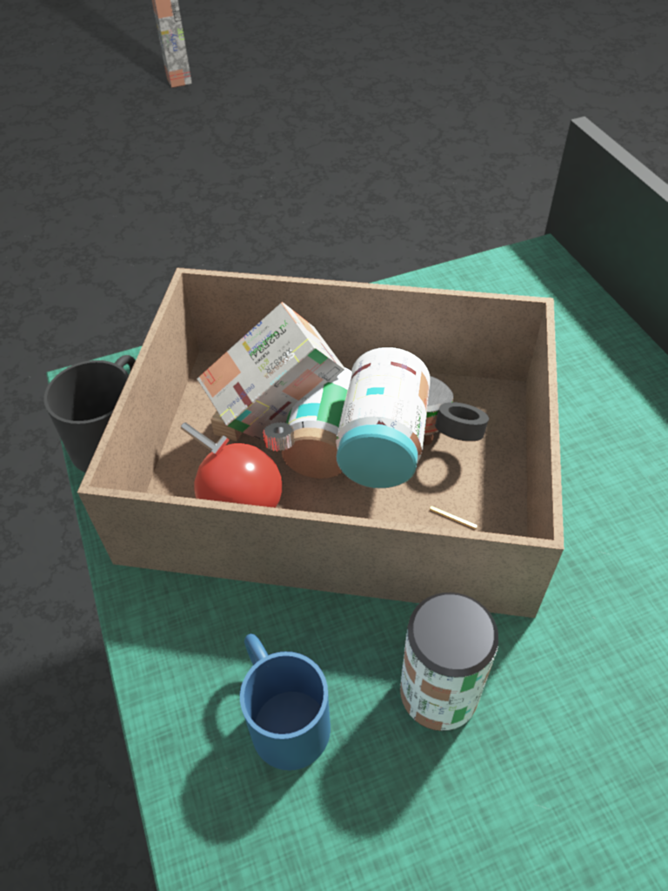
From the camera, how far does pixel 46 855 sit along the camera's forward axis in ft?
3.89

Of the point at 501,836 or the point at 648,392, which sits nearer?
the point at 501,836

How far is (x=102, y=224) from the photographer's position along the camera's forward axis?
7.328 feet

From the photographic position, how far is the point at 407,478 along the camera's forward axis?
0.67 m

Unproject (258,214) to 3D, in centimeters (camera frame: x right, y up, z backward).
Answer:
(-22.4, 68.8, -224.9)

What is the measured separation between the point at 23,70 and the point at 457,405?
111.41 inches

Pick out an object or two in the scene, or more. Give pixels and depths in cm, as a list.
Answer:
- gear [278,436]: 71.4 cm
- mug [285,706]: 63.3 cm

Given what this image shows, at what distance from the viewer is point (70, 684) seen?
53.50 inches

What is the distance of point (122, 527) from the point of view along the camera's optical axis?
2.197ft

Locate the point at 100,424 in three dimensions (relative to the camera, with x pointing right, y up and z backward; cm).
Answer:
(-22.8, 2.1, -73.6)

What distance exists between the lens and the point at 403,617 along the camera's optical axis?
2.252ft

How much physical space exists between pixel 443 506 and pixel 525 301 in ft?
0.74

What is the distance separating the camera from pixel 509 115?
257.8 centimetres

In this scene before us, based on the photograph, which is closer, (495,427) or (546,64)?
(495,427)

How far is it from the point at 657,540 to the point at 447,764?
30.3 cm

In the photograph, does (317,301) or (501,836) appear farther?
(317,301)

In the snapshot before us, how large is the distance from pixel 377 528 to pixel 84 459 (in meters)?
0.34

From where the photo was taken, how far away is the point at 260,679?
0.60 metres
